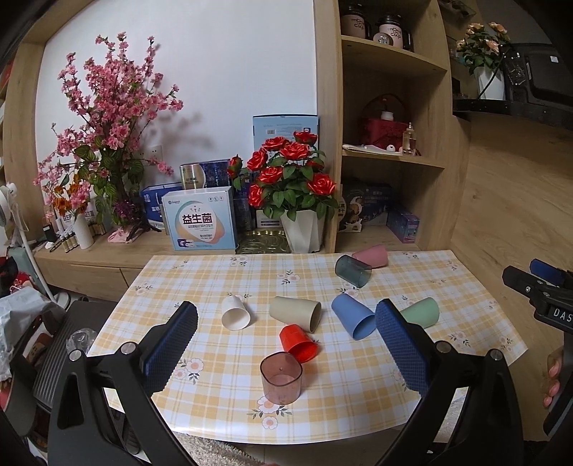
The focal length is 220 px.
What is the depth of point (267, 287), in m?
0.616
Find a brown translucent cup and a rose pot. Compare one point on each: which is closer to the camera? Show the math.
Brown translucent cup: pixel (281, 371), depth ≈ 35.5 cm
Rose pot: pixel (303, 233), depth ≈ 75.3 cm
Comparison: 35.5 < 75.3
Closer to the camera: brown translucent cup
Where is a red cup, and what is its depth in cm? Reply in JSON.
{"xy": [297, 343], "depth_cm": 37.3}
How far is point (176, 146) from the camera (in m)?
0.933
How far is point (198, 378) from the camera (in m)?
0.349
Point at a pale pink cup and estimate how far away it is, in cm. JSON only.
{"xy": [375, 256], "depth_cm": 65.4}
